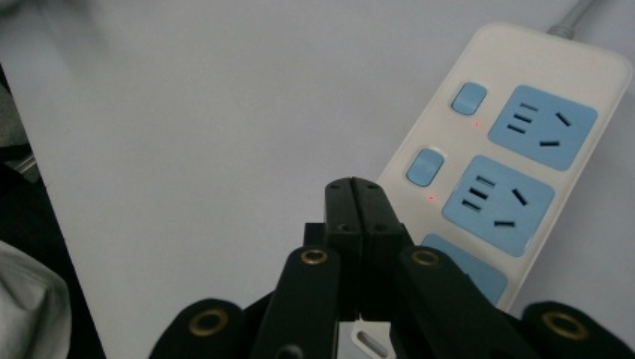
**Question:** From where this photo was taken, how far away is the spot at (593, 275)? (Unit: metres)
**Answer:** around 0.142 metres

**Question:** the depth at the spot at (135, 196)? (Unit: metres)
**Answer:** around 0.220 metres

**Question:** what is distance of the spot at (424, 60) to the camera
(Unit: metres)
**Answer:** around 0.201 metres

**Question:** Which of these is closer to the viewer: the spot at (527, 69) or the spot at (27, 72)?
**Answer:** the spot at (527, 69)

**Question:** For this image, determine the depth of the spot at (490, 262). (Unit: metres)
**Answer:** around 0.127 metres

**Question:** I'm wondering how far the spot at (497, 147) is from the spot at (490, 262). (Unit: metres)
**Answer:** around 0.051 metres

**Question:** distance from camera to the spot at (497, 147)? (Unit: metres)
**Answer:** around 0.143 metres

